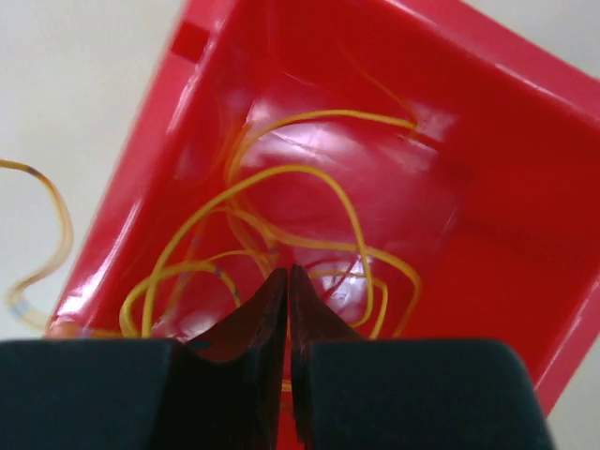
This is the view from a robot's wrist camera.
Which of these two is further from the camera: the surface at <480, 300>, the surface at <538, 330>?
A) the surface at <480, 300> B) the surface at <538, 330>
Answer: A
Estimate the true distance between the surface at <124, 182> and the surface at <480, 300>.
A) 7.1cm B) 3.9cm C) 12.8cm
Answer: C
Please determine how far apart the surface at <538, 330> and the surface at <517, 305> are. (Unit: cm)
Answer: 1.3cm
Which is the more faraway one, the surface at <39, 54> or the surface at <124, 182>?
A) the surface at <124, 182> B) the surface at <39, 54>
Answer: B
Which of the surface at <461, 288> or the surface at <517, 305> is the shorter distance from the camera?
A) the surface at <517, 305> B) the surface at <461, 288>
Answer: A
